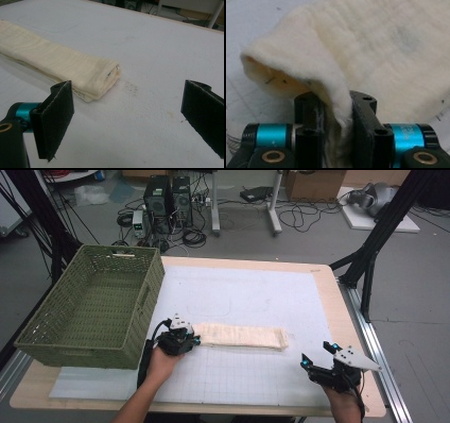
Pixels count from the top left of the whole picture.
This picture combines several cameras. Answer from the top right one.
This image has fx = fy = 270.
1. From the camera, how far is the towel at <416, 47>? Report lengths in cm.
13.1 centimetres
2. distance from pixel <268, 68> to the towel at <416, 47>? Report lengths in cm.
7.2 centimetres
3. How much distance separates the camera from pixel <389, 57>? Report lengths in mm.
128 millimetres
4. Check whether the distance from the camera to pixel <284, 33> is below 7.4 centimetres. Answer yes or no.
no
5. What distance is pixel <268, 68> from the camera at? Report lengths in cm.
9.3 centimetres
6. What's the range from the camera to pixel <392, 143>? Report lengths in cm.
7.4 centimetres
